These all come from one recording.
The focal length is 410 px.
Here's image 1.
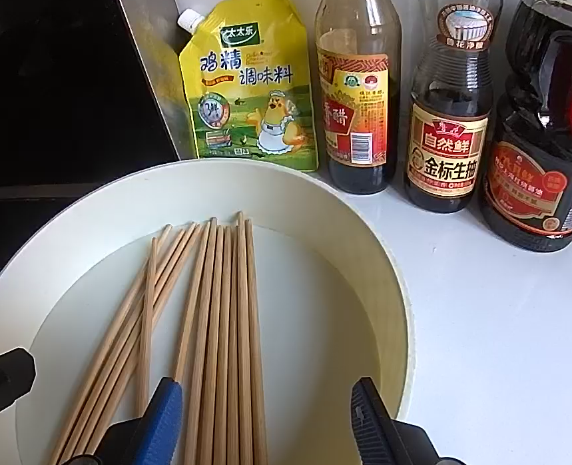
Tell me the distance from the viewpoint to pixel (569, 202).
Around 258 mm.
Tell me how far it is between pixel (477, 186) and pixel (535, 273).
Around 101 mm.
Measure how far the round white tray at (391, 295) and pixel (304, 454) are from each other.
Around 100 mm.
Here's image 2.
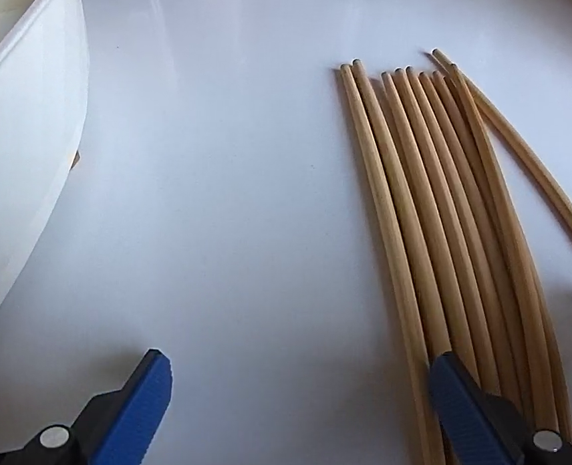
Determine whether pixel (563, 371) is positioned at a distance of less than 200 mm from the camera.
Yep.
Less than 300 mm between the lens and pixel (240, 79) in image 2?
Yep.
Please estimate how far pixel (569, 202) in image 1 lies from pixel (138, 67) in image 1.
Around 359 mm.
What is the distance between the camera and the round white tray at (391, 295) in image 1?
Around 213 mm.
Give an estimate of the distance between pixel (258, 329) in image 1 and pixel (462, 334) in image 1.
Around 143 mm.
